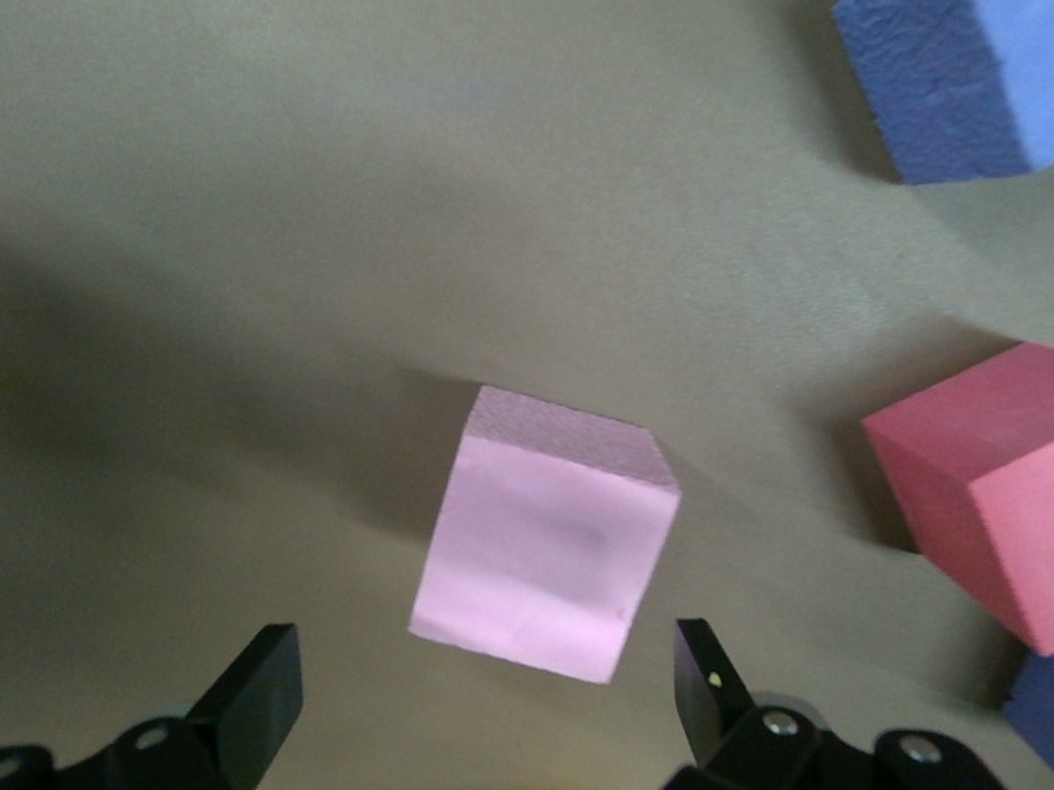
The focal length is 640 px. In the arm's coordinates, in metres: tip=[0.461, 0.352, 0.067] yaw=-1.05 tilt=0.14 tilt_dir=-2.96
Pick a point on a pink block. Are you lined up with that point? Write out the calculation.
Pink block: at (547, 555)
Going straight down, the gripper lands at: (492, 606)
Error right in the image ≈ 0.015 m
Error up in the image ≈ 0.016 m
Image right, in the arm's axes = (cos(yaw), sin(yaw)) = (cos(-1.05), sin(-1.05)) = (0.498, -0.867)
Image up, in the arm's axes = (-sin(yaw), cos(yaw)) = (0.867, 0.498)
Move = error right · image right + error up · image up = 0.015 · (0.498, -0.867) + 0.016 · (0.867, 0.498) = (0.021, -0.005) m
Target = tip + move = (0.461, 0.352) + (0.021, -0.005) = (0.482, 0.347) m
Distance to move = √(0.021² + (-0.005)²) = 0.022 m
Lined up (within 0.02 m)? 0.022 ≥ 0.02, so no
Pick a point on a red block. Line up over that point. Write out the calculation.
Red block: at (974, 492)
Going straight down, the gripper lands at: (492, 606)
Error right in the image ≈ 0.128 m
Error up in the image ≈ 0.032 m
Image right, in the arm's axes = (cos(yaw), sin(yaw)) = (cos(-1.05), sin(-1.05)) = (0.498, -0.867)
Image up, in the arm's axes = (-sin(yaw), cos(yaw)) = (0.867, 0.498)
Move = error right · image right + error up · image up = 0.128 · (0.498, -0.867) + 0.032 · (0.867, 0.498) = (0.091, -0.095) m
Target = tip + move = (0.461, 0.352) + (0.091, -0.095) = (0.552, 0.257) m
Distance to move = √(0.091² + (-0.095)²) = 0.132 m
Lined up before the move (within 0.02 m)? 0.132 ≥ 0.02, so no
